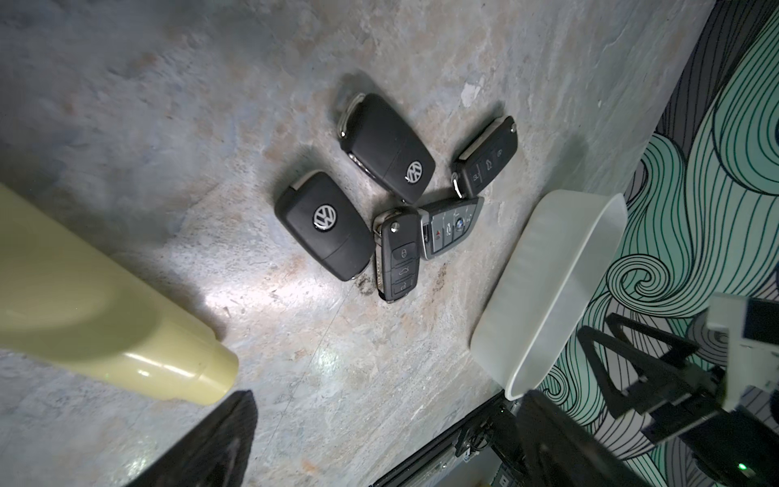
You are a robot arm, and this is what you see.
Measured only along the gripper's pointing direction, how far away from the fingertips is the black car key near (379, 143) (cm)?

9 centimeters.

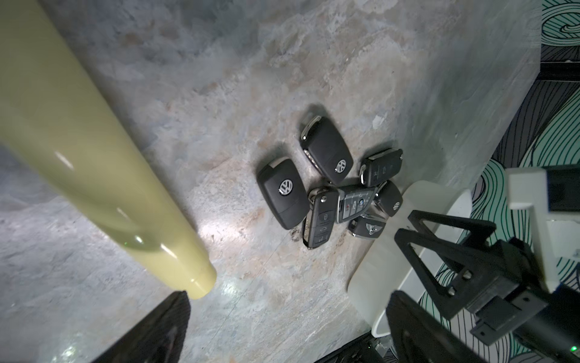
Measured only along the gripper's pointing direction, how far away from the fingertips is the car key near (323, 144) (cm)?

10 centimeters.

